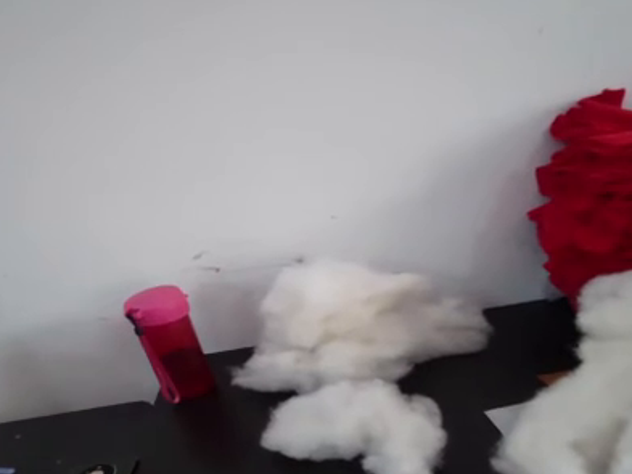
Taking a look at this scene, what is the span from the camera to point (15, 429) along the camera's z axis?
620 millimetres

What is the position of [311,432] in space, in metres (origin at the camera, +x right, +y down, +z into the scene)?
(-0.004, 0.254, 0.463)

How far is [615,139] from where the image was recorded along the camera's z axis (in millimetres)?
585

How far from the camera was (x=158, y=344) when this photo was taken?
631mm

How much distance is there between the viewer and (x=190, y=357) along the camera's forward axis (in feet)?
2.157

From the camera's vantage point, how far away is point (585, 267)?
624 mm

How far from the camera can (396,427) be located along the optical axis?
44.7cm

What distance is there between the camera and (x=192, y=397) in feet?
2.124

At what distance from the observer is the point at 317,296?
57.1cm

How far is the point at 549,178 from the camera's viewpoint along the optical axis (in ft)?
2.304

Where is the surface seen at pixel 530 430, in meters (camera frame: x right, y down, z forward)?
(0.183, 0.221, 0.406)

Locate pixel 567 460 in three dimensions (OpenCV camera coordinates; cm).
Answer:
(19.6, 23.2, 36.6)

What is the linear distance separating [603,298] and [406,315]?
219mm
